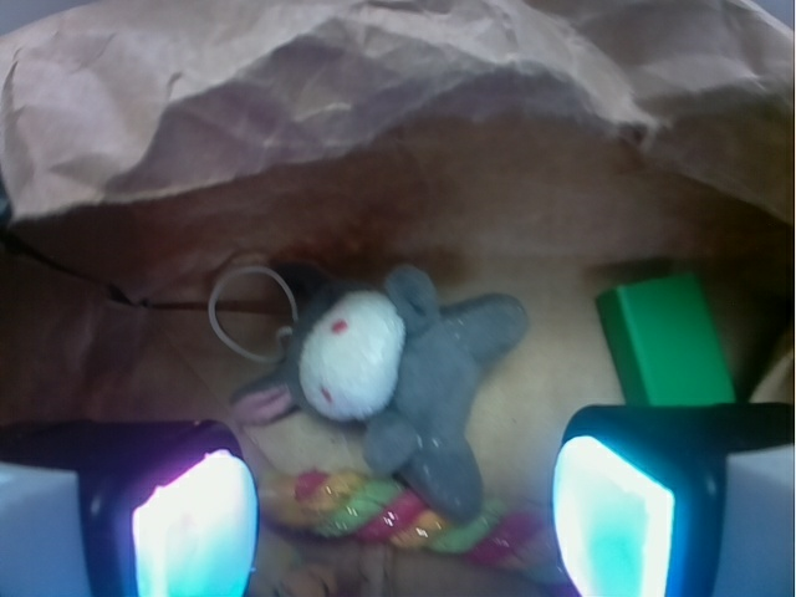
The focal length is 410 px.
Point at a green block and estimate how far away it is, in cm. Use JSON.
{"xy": [664, 340], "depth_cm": 12.2}
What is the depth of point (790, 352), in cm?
10.3
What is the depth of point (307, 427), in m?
0.125
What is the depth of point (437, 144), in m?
0.109
